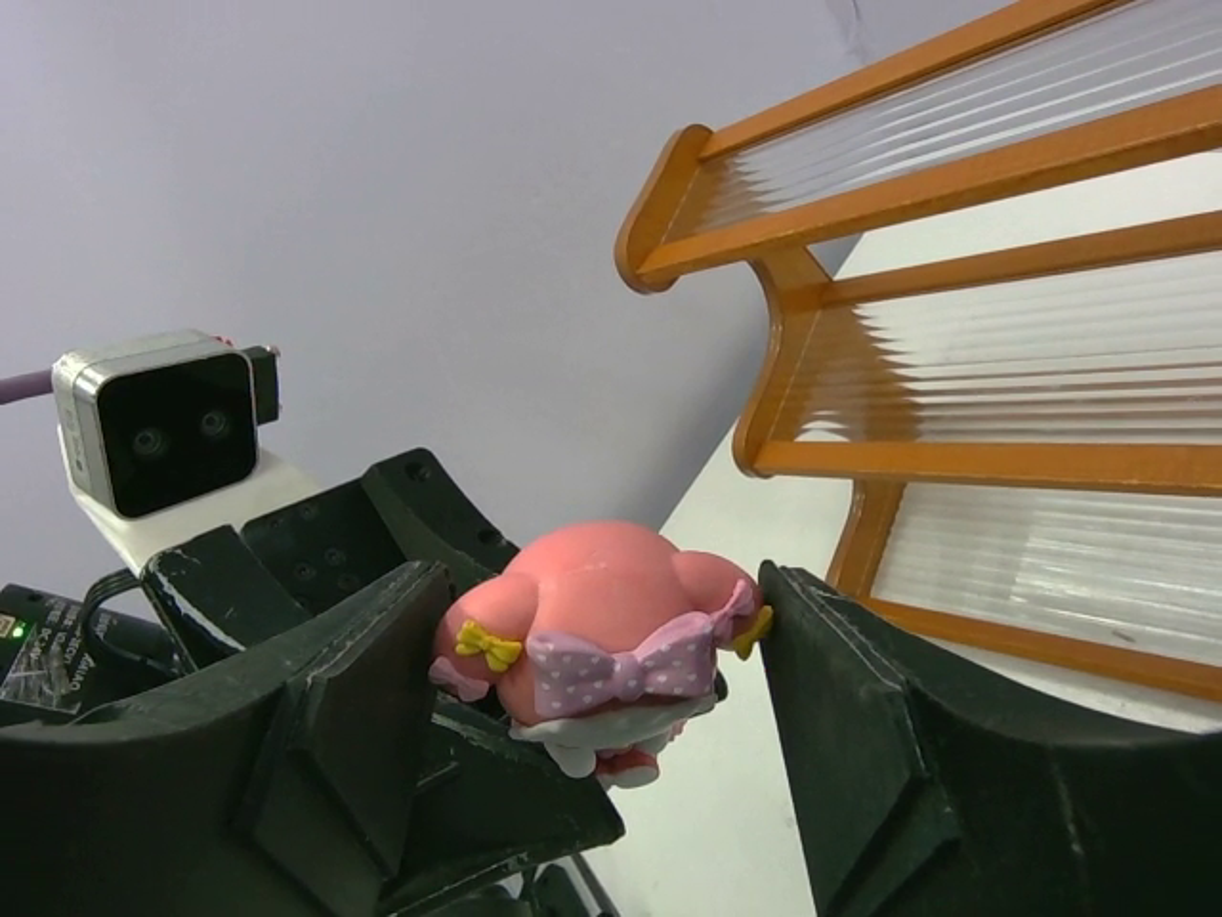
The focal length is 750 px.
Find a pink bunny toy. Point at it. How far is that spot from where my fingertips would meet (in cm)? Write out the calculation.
Where the fingertips would meet: at (592, 550), depth: about 14.9 cm
Pink bunny toy: at (600, 629), depth: about 11.9 cm
Ahead = object depth - fingertip depth = 11.9 - 14.9 = -3.0 cm
Right of the fingertips: about 0.2 cm
Down from the fingertips: about 0.9 cm
Straight-line distance = sqrt(ahead^2 + right^2 + down^2) = sqrt((-3.0)^2 + 0.2^2 + 0.9^2) = 3.1 cm
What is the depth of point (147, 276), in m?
0.518
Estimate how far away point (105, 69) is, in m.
0.477
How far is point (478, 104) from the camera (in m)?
0.587
